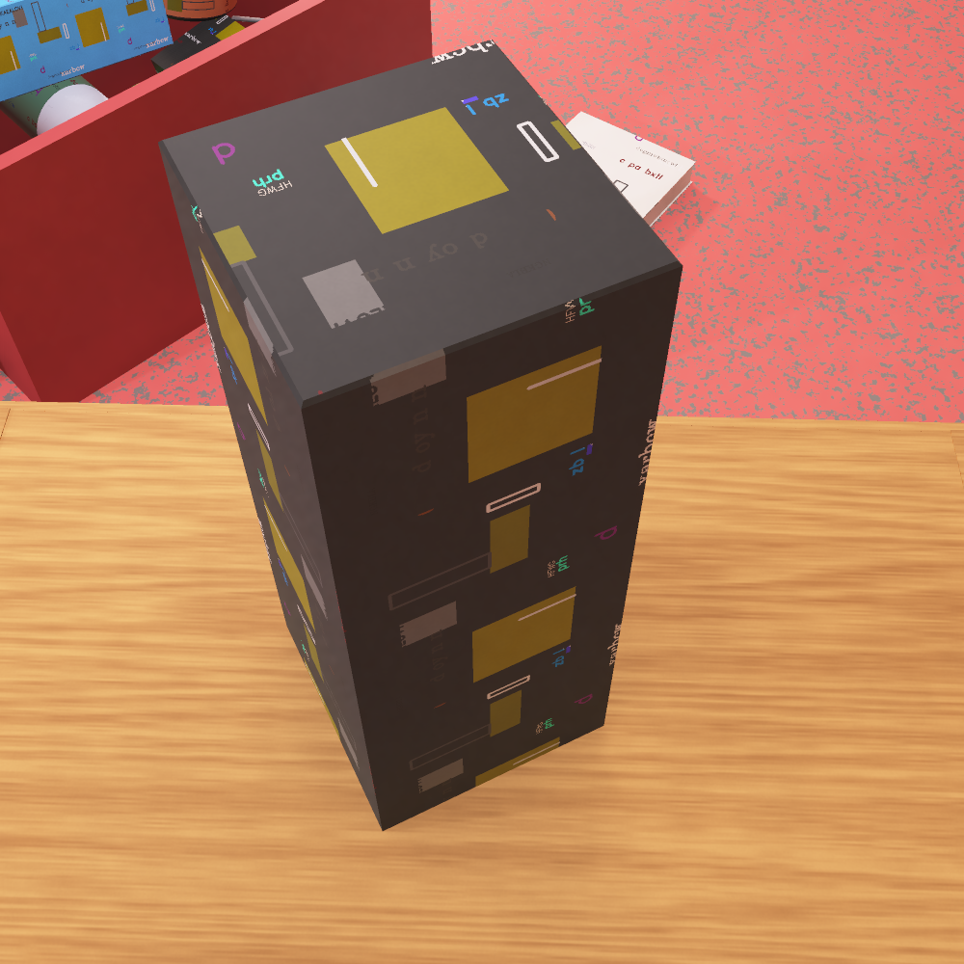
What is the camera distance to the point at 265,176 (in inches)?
8.89

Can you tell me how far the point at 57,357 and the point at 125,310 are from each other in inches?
2.41

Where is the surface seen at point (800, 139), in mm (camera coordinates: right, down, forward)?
(291, -313, 1139)

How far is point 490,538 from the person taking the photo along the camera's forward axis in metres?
0.25

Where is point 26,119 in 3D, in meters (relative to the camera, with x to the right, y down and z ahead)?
(-0.351, -0.280, 0.963)

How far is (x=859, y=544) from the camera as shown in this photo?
0.40 meters

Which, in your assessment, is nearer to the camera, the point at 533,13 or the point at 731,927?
the point at 731,927

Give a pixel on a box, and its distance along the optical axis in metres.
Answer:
[435, 404], 0.210 metres

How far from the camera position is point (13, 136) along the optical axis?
44.03 inches

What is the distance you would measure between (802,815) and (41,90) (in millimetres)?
838

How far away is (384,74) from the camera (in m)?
0.24

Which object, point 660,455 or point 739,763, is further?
point 660,455

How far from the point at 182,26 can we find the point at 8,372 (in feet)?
1.35

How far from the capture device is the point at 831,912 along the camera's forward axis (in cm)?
33.0

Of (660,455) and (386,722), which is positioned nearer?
(386,722)

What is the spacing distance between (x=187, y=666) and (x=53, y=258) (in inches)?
22.35

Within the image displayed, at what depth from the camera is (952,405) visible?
37.58 inches

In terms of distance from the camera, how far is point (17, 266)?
84.2cm
